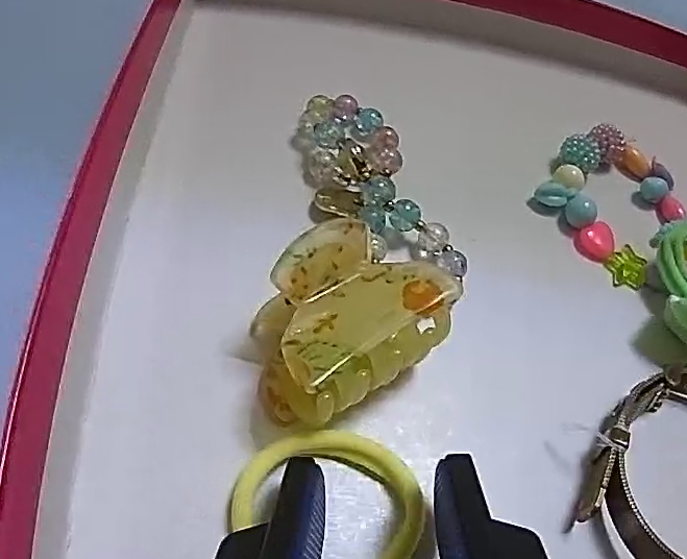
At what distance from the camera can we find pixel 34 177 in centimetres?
16.0

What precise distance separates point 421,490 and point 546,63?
0.165 meters

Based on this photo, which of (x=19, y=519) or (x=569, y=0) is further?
(x=569, y=0)

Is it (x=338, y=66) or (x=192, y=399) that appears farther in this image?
(x=338, y=66)

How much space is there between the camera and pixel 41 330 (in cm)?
11.2

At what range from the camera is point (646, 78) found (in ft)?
0.744

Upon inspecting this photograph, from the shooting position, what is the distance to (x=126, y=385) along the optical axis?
134 mm

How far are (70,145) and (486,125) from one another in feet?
0.413

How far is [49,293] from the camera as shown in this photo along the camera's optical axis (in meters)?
0.116

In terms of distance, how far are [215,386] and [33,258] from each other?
5.8 centimetres

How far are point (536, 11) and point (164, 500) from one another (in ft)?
0.655

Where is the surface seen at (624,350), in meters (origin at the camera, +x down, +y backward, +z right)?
(0.019, -0.161, 0.076)

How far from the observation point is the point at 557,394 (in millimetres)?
151

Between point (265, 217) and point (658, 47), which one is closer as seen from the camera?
point (265, 217)

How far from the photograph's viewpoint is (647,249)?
0.182 meters

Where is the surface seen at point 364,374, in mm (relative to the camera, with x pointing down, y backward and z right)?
(19, -125, 4)

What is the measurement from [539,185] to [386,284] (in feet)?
0.269

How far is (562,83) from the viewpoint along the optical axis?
0.708ft

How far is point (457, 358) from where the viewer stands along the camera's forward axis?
15.2 centimetres

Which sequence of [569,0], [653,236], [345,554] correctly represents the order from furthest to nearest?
[569,0] → [653,236] → [345,554]

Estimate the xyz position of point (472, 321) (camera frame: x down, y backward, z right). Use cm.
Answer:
(1.0, -15.8, 3.2)

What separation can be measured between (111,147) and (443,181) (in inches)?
3.62

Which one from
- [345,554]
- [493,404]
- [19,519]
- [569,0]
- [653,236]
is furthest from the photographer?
[569,0]
